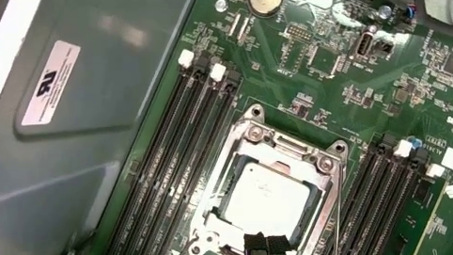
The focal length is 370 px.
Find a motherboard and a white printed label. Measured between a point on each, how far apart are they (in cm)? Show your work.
Motherboard: at (313, 119), depth ≈ 22.9 cm
White printed label: at (52, 82), depth ≈ 12.5 cm
Difference in the image plane ≈ 10.9 cm
Depth difference = 22.9 - 12.5 = 10.4 cm
Distance = sqrt(difference in the image plane^2 + depth difference^2) = sqrt(10.9^2 + 10.4^2) = 15.1 cm
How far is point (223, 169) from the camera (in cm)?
22.9
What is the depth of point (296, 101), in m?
0.230
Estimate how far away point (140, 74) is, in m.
0.204
